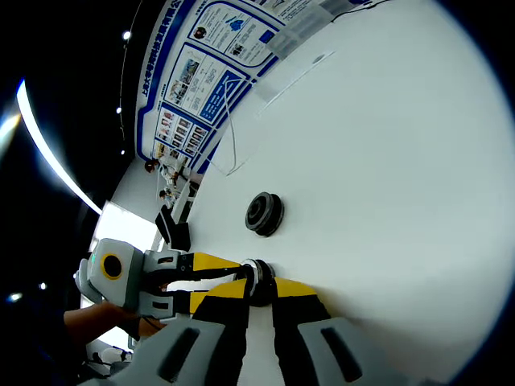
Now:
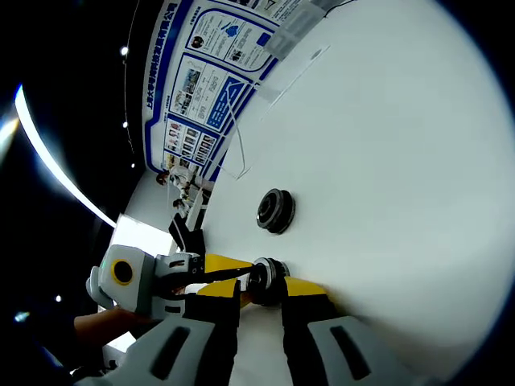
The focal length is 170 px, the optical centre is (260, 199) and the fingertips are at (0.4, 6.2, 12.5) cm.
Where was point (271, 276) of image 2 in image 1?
[258, 277]
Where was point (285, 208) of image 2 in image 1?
[274, 212]
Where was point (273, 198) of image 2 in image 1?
[263, 201]
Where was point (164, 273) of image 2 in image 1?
[152, 268]
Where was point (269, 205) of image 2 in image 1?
[258, 208]
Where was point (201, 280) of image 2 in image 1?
[189, 277]
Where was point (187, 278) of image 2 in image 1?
[174, 275]
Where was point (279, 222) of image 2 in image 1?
[268, 225]
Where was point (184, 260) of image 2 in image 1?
[173, 257]
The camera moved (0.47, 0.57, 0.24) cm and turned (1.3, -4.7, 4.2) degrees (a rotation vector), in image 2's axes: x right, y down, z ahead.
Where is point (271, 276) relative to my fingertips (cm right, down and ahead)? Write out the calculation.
In image 1: (258, 277)
Lens distortion: small
With the camera's turn undone = (258, 277) rotated by (-1.3, 4.7, -4.2) degrees = (278, 281)
Shift in x = 278 − 271 = 7 px, too small to triangulate
Depth ≈ 11.6 cm
Right of the camera ≈ 0.8 cm
Down from the camera ≈ 5.7 cm
From the fingertips = (right, down, depth) − fingertips = (0.8, 5.7, 11.6) − (0.4, 6.2, 12.5) = (0.4, -0.5, -0.9) cm
Would closing now pinch that exact spot? yes
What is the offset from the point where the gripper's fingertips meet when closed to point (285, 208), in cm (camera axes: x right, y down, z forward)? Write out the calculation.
In image 1: (274, 212)
Lens distortion: small
With the camera's turn undone = (274, 212) rotated by (-1.3, 4.7, -4.2) degrees = (289, 214)
Shift in y = 214 − 208 = 6 px, too small to triangulate
Depth ≈ 15.0 cm
Right of the camera = (x − centre x) × depth ÷ focal length = (285 − 260) × 15.0 ÷ 170 = 2.2 cm
Down from the camera = (y − centre y) × depth ÷ focal length = (208 − 199) × 15.0 ÷ 170 = 0.8 cm
From the fingertips = (right, down, depth) − fingertips = (2.2, 0.8, 15.0) − (0.4, 6.2, 12.5) = (1.8, -5.4, 2.5) cm
Would closing now pinch that exact spot? no
